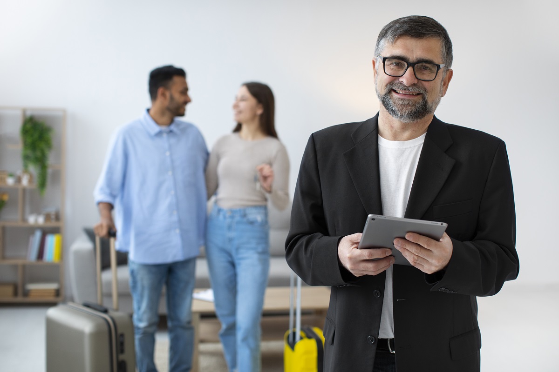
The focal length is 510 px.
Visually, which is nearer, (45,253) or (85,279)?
(85,279)

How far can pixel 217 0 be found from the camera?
4.49 metres

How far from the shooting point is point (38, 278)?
448cm

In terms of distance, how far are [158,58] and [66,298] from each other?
7.36 feet

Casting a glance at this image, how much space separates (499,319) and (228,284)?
1.17 m

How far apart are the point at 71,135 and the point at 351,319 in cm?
398

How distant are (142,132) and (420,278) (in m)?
1.68

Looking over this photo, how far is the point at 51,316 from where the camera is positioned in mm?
2213

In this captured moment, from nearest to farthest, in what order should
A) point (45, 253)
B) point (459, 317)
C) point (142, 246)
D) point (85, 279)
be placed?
point (459, 317) → point (142, 246) → point (85, 279) → point (45, 253)

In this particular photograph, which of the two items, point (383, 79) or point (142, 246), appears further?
point (142, 246)

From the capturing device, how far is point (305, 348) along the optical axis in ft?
7.38

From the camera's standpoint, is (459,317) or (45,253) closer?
(459,317)

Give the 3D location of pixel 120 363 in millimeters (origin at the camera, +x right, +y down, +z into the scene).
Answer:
(-659, 741, 2131)

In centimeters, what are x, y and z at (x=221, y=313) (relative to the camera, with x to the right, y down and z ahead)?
(-27, 60, 242)

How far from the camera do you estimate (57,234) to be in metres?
4.30

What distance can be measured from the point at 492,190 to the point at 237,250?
145 centimetres

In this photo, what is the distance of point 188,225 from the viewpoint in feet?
7.93

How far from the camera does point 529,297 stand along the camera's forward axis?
6.38ft

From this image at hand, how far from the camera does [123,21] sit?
445 cm

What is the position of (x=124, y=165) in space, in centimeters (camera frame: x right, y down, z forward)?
(-72, -10, 239)

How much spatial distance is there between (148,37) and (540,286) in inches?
146

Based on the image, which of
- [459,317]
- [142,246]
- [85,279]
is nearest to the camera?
[459,317]

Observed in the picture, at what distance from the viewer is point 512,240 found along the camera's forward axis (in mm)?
1060
